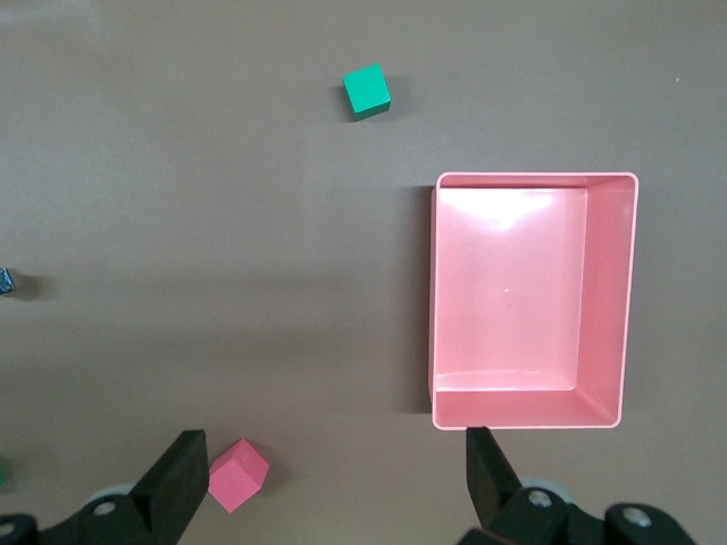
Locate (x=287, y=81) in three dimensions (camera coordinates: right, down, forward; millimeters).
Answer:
(-107, -263, 595)

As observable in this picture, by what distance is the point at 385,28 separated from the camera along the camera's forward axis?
1.922ft

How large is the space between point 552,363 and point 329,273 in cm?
35.2

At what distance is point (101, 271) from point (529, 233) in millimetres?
615

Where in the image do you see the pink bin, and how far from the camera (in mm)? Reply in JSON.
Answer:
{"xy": [511, 307], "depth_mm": 633}

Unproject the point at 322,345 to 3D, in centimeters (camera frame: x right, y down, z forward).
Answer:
(-6.5, 10.4, 64.3)

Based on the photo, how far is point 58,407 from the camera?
2.147 feet

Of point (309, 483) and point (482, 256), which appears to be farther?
point (309, 483)

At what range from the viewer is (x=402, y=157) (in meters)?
0.609

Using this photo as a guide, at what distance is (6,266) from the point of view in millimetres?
627

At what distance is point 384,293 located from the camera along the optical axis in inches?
24.92

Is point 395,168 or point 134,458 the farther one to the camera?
point 134,458

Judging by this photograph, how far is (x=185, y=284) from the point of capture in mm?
632

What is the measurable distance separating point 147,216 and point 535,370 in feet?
1.979

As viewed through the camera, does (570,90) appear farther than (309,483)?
No

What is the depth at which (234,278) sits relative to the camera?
631 millimetres

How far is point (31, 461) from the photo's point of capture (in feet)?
2.181

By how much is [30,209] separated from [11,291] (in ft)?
0.404
